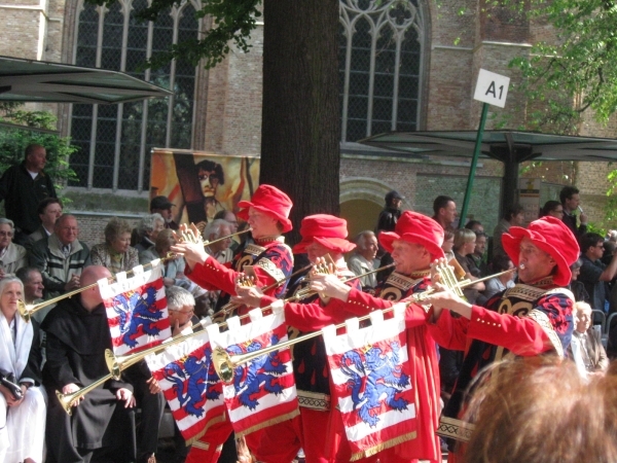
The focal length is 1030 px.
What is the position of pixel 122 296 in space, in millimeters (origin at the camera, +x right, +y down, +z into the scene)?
(-1270, 447, 7070)

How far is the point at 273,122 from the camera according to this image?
870 cm

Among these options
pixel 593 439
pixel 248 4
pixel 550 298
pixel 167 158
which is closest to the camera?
pixel 593 439

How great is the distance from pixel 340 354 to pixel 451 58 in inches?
815

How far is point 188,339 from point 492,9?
65.0 feet

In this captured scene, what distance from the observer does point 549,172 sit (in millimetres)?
24984

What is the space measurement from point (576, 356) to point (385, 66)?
1944 cm

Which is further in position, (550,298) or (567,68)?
(567,68)

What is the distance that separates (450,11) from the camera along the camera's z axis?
25.4 metres

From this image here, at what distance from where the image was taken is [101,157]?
23859 millimetres

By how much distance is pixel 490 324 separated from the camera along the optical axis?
4906 mm

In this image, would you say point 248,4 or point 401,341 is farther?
point 248,4

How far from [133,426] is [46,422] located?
65 cm

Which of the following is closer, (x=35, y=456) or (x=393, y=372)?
(x=393, y=372)

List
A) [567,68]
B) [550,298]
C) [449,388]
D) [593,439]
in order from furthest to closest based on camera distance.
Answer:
[567,68] > [449,388] > [550,298] > [593,439]

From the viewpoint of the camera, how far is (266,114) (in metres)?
8.78

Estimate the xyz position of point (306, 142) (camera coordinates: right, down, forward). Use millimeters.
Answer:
(-13, -741, 8609)

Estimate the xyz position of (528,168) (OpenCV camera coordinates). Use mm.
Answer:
(4966, -1430, 23375)

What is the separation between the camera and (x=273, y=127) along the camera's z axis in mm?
8695

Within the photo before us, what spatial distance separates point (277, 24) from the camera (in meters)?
8.68

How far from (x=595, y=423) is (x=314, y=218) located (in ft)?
16.3

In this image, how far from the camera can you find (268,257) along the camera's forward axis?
6.61m

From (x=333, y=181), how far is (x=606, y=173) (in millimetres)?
18713
